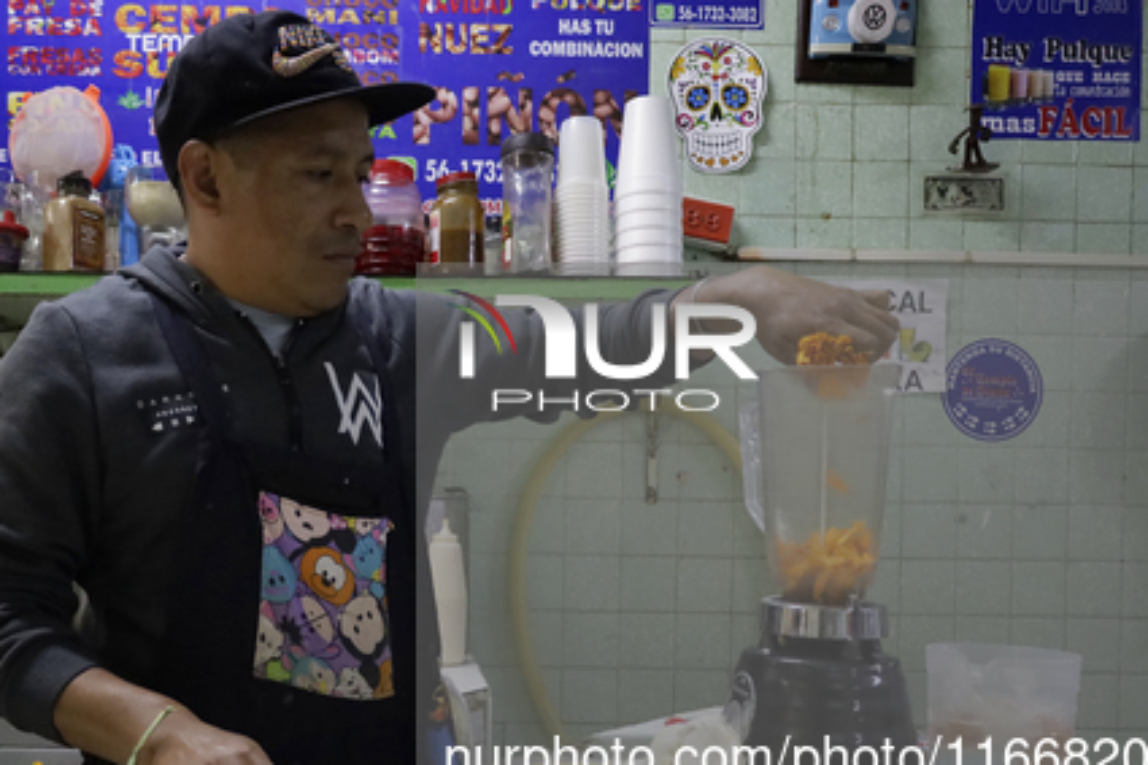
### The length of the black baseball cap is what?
Approx. 0.26 m.

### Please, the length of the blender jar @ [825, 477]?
Approx. 0.18 m.

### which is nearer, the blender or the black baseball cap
The blender.

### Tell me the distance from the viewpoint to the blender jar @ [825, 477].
Approx. 1.06 m.

